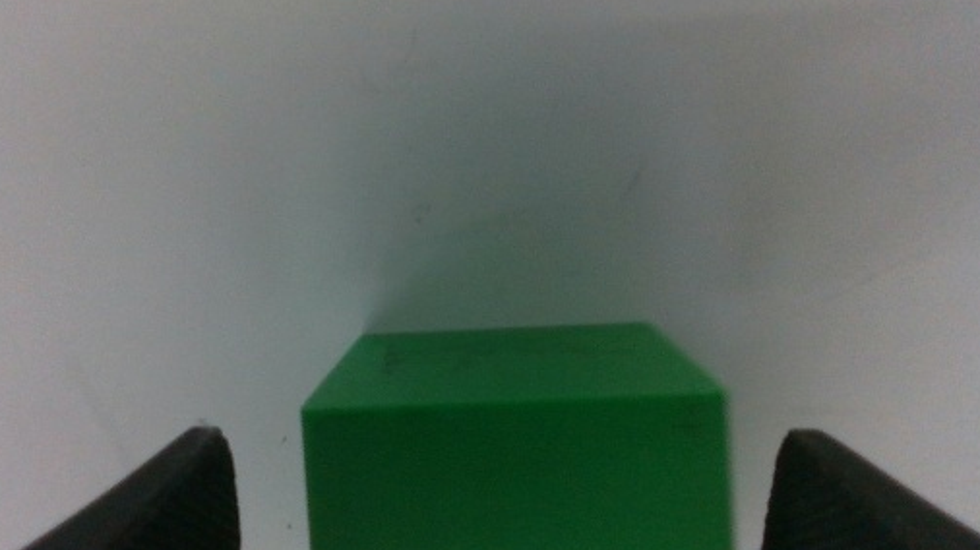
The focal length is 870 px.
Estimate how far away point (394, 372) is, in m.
0.124
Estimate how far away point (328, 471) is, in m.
0.104
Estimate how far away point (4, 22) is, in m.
0.149
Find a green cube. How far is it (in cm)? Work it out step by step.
Location: (518, 488)
Edge pixels: (307, 483), (727, 467)
Size in the image = sqrt((727 - 307)^2 + (483 - 467)^2) = 420 px
Actual size: about 5.2 cm
Depth = focal length * actual size / size in the image = 870 * 5.2 / 420 = 10.8 cm
